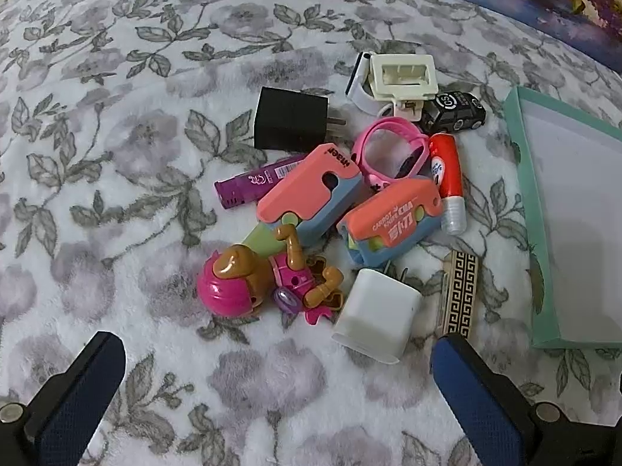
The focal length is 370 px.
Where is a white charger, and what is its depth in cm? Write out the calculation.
Location: (376, 318)
Edges: (362, 354), (394, 278)
Apparent span = √((394 − 362)² + (354 − 278)²) = 82 px
Real span ≈ 4.6 cm
Distance from the camera = focal length × real span / apparent span = 370 × 4.6 / 82 = 20.8 cm
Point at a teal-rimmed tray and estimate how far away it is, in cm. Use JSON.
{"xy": [523, 155], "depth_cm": 24.7}
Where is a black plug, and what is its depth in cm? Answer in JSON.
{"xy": [292, 118], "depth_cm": 24.9}
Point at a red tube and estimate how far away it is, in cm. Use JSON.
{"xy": [447, 180], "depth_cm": 23.5}
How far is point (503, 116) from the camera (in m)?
0.29
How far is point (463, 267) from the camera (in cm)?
21.5
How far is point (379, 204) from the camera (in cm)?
21.5
